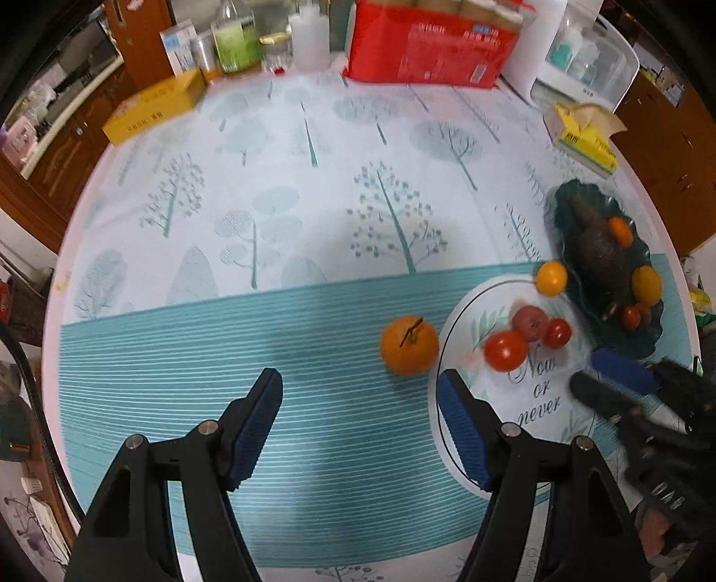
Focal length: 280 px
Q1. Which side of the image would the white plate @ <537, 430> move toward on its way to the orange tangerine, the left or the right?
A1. Left.

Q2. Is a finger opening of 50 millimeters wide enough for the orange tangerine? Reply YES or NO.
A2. YES.

